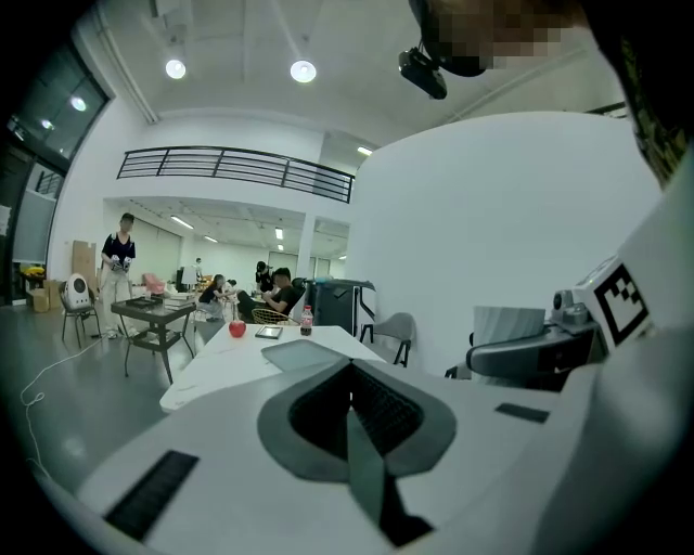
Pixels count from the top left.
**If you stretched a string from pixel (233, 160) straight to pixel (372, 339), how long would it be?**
About 416.4 centimeters.

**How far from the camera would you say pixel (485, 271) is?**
About 97.0 centimeters.

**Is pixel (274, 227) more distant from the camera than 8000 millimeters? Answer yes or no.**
No.

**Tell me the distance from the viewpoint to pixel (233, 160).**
About 257.2 centimeters.

